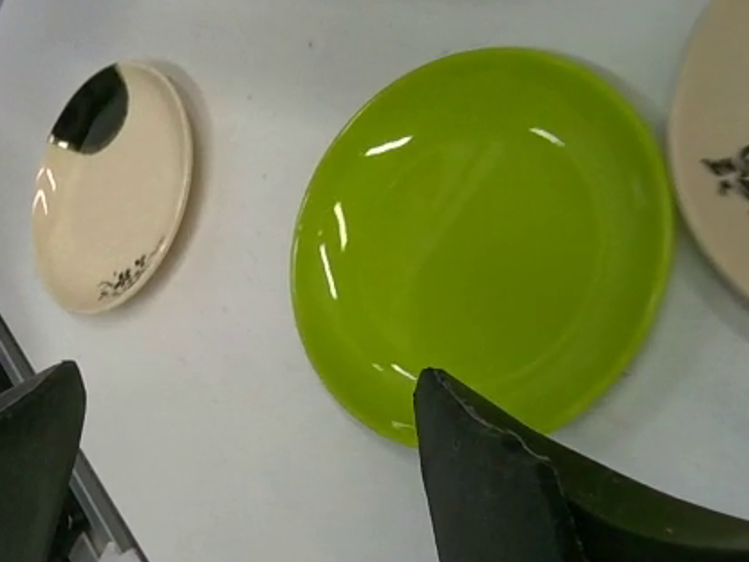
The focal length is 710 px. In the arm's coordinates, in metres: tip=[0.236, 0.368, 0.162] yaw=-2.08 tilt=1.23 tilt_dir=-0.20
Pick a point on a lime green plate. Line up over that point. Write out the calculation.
Lime green plate: pixel (482, 234)
Spot straight below the gripper: (520, 423)
Offset right in the image ≈ -0.005 m
Offset up in the image ≈ 0.071 m
Image right, in the arm's axes = (cos(yaw), sin(yaw)) = (cos(-2.08), sin(-2.08)) = (-0.487, -0.873)
Image up, in the arm's axes = (-sin(yaw), cos(yaw)) = (0.873, -0.487)
Move = offset right × image right + offset up × image up = -0.005 × (-0.487, -0.873) + 0.071 × (0.873, -0.487) = (0.064, -0.030) m
Goal = tip + move = (0.236, 0.368) + (0.064, -0.030) = (0.300, 0.338) m
Length of the move = √(0.064² + (-0.030)²) = 0.071 m
Already lined up (within 0.02 m)? 0.071 ≥ 0.02, so no
